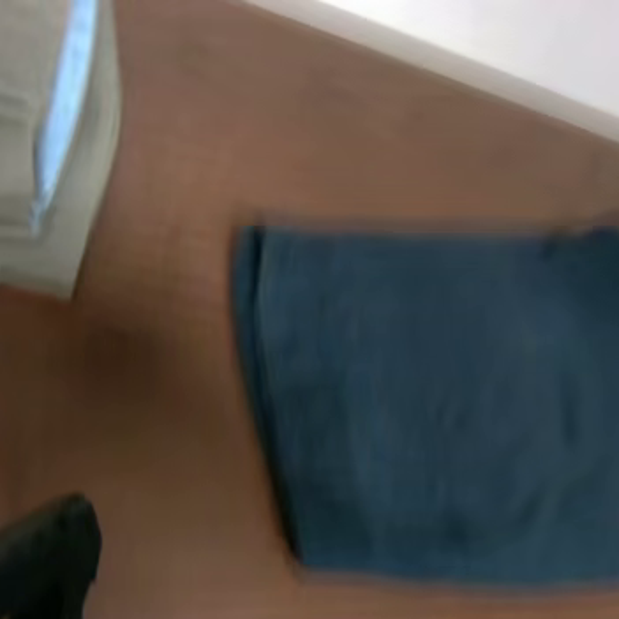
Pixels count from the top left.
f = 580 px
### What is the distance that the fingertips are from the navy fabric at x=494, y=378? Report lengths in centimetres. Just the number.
31.3

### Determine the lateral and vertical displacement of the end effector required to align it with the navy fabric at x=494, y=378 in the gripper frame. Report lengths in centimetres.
right by 8.5 and down by 13.9

